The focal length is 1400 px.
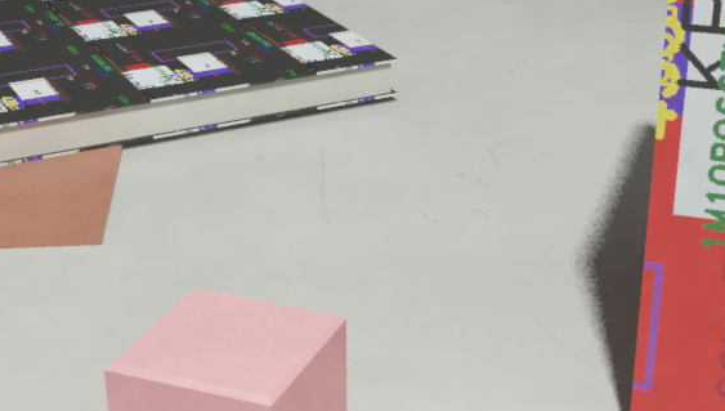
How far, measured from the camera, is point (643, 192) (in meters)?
0.433

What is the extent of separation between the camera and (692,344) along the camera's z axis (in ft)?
0.963

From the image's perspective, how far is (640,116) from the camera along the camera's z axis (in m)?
0.494

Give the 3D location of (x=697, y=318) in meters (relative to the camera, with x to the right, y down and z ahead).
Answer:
(0.070, 0.024, 0.291)

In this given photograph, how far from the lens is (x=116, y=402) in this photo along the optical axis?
10.76 inches

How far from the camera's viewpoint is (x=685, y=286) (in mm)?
289

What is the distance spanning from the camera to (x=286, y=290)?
37.5 centimetres

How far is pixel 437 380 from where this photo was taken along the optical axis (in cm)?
33.2

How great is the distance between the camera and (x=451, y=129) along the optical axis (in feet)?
1.585

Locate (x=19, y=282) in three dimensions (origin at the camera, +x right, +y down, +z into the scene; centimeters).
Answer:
(-9.3, 2.1, 38.0)

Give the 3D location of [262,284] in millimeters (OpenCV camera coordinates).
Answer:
(-27, 21, 379)

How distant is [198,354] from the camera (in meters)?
0.274
